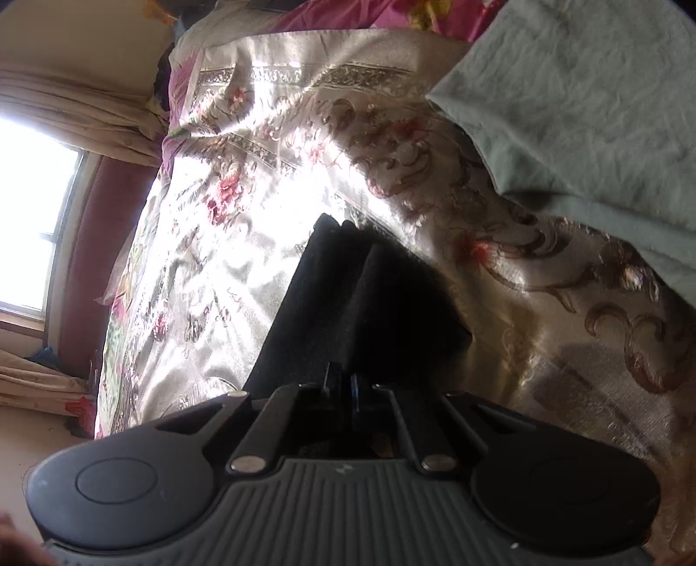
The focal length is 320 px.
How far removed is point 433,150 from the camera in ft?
0.588

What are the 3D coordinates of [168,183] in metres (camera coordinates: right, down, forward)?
(-0.404, -0.252, 0.636)

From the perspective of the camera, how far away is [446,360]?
0.141m

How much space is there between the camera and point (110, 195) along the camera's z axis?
1489 mm

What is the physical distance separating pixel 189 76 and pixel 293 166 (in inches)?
17.56

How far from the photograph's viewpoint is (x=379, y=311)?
141mm

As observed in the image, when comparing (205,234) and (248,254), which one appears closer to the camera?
(248,254)

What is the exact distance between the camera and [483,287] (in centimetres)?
14.6

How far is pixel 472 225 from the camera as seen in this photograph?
0.156m

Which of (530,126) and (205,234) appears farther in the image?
(205,234)

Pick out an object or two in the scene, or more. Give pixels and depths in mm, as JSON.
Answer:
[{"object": "pants", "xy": [361, 305], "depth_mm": 143}]

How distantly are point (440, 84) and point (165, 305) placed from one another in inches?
21.26

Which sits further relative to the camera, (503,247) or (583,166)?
(503,247)

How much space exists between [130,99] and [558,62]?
2.090 metres

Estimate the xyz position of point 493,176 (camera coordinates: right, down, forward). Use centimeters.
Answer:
(6.2, -4.8, 11.9)

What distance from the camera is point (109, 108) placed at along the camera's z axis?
122.7 cm

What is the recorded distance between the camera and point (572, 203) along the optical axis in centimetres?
9.6

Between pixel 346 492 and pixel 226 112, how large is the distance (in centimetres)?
53.2
